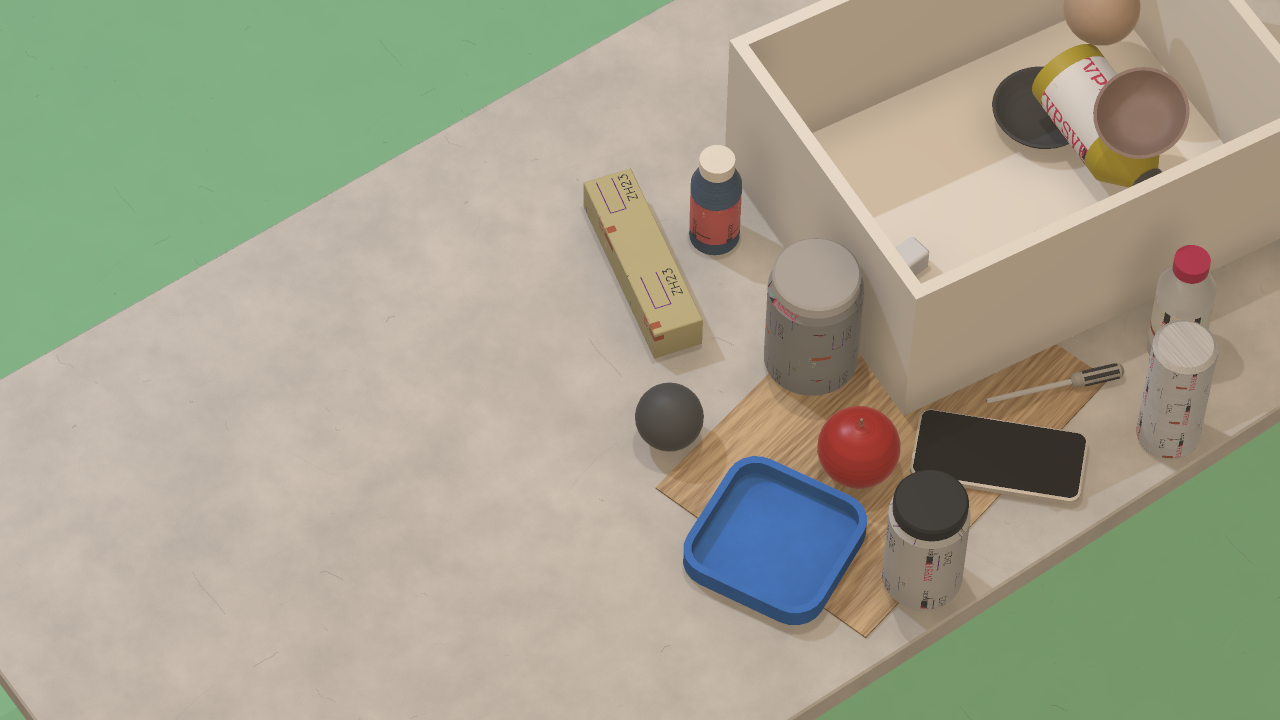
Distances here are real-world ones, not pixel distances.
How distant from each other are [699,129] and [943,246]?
243mm

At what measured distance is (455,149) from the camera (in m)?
3.761

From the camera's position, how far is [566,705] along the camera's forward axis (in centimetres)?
345.3

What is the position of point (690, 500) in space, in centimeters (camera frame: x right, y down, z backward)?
(4.1, 11.5, -355.9)

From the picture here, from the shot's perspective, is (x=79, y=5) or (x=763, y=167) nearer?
(x=763, y=167)

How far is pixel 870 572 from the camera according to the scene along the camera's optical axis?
138.67 inches

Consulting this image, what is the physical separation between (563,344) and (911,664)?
76.2 centimetres

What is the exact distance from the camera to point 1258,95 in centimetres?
366.4

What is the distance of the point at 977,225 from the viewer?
3714 millimetres

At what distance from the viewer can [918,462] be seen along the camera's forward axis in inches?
140.64

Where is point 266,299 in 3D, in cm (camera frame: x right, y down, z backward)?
(-31.6, -5.1, -367.1)

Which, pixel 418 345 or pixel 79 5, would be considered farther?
pixel 79 5

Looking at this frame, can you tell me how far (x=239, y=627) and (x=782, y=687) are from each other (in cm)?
44.0

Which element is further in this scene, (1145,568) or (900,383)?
(1145,568)

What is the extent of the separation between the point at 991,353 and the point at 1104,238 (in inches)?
5.48

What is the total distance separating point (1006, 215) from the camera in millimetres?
3720

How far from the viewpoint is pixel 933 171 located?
374.5cm
